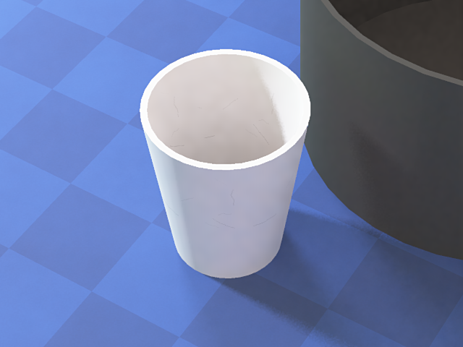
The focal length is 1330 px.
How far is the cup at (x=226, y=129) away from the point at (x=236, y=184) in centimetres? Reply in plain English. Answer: Roughly 7.2 cm in a straight line.
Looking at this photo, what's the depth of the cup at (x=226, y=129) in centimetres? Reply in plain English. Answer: The depth is 63.6 cm.
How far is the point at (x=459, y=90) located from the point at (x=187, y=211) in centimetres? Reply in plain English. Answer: The distance is about 13.2 cm.
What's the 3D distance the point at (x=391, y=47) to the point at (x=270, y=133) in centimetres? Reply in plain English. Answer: Just about 13.8 cm.
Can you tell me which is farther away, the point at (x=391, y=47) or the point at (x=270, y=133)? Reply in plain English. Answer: That's the point at (x=391, y=47).
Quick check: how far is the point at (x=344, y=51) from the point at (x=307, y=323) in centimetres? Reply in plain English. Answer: Roughly 12.6 cm in a straight line.
